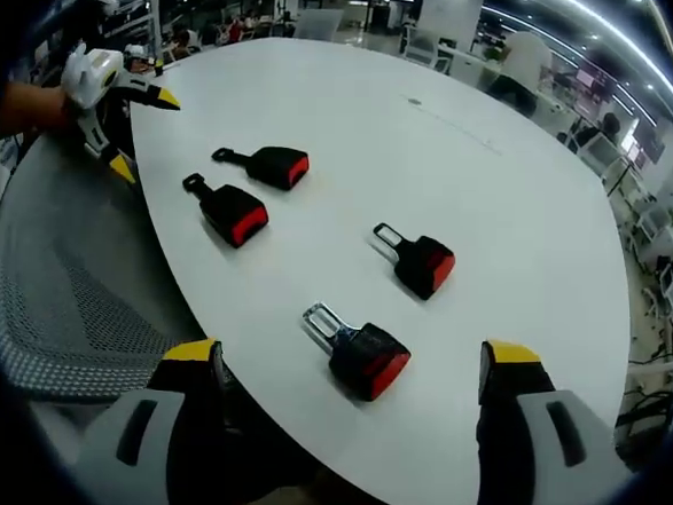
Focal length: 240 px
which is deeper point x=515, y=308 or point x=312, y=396 point x=515, y=308
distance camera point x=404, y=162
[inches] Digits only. 13.9
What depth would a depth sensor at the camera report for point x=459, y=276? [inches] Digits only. 9.4
